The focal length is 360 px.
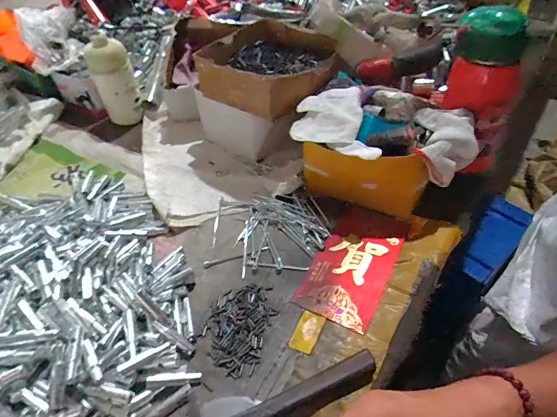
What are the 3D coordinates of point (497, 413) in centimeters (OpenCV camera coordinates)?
(16.7, 15.6, 27.6)

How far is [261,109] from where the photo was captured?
0.476m

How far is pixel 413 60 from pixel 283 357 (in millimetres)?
544

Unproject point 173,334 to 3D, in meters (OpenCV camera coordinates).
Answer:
(-0.108, 0.130, 0.374)

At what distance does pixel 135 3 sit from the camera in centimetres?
90.1

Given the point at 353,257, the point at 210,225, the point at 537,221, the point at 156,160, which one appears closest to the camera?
the point at 353,257

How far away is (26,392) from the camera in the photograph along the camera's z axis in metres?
0.312

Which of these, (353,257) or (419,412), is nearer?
(419,412)

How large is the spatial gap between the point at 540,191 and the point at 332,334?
1.218 meters

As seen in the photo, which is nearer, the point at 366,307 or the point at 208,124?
the point at 366,307

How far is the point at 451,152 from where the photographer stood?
1.402ft

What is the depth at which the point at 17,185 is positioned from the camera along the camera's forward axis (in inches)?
22.25

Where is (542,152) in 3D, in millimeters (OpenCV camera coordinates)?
(973, -208, 1332)

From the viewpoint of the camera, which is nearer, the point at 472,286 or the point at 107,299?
the point at 107,299

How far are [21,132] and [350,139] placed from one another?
1.874 feet

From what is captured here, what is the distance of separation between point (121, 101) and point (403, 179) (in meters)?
0.499

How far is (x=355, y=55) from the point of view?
70.7 cm

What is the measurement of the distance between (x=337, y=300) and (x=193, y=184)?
0.936 feet

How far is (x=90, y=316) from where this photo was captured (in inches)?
14.15

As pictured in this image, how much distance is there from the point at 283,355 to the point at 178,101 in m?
0.444

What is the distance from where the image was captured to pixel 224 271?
449mm

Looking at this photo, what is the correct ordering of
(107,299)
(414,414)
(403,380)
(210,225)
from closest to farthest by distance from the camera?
(414,414)
(107,299)
(210,225)
(403,380)

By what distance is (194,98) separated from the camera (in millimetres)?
588
